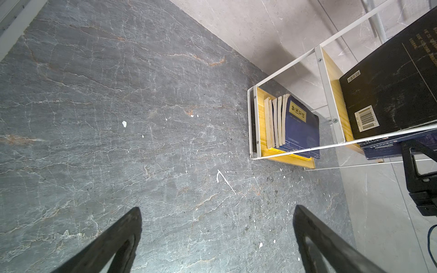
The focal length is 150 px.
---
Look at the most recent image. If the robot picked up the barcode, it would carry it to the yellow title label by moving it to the left in the frame.
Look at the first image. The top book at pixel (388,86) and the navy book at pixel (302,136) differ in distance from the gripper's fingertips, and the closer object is the top book.
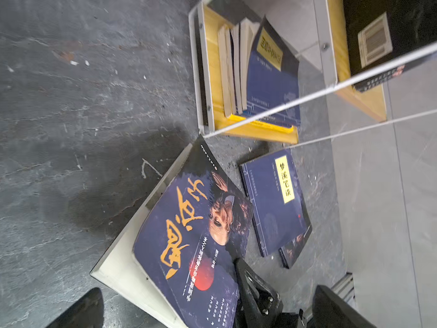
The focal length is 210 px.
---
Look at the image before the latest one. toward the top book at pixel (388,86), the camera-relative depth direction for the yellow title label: closer
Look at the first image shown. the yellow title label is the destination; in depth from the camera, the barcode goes farther
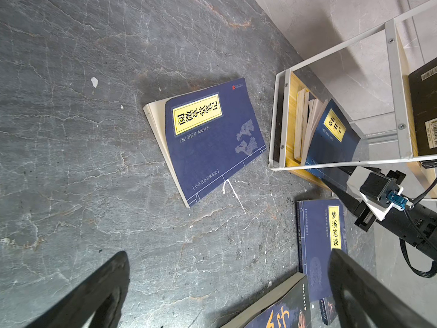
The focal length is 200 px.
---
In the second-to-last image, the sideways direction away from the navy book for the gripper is left.
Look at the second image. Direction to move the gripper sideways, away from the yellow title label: left.
